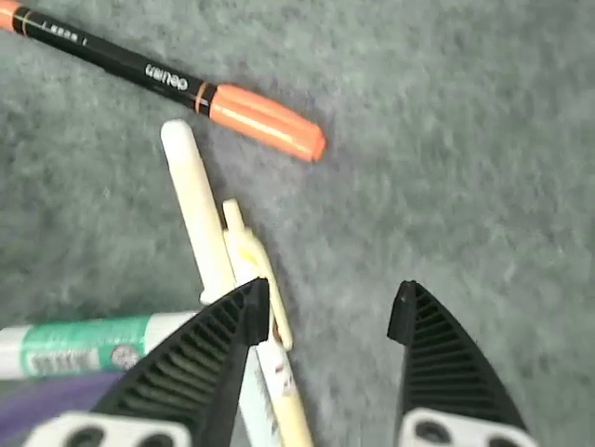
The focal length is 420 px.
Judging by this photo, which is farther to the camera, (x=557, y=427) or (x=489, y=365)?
(x=557, y=427)

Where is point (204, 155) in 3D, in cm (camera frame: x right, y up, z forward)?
(-3.9, 2.7, 16.2)

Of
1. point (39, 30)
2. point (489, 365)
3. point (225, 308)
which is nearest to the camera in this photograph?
point (489, 365)

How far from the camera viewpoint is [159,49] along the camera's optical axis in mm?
159

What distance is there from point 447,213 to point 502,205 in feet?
0.066

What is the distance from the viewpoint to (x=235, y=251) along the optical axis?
0.513 ft

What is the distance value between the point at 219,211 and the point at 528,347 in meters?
0.130

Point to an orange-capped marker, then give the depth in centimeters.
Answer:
(140,69), 15.2 centimeters

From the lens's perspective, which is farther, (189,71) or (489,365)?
(189,71)

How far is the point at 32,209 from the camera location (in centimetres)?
16.8

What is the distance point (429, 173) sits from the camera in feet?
0.517

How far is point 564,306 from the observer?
0.523 ft

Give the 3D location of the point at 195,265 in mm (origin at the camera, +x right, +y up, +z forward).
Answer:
(-44, -17, 166)

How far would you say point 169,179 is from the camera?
0.164m

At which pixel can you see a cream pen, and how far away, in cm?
(195, 196), 15.4 cm

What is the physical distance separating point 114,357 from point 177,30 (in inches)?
4.81

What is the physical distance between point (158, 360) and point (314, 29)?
12.4 cm

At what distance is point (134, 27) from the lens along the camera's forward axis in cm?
15.8

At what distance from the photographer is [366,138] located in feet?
0.517
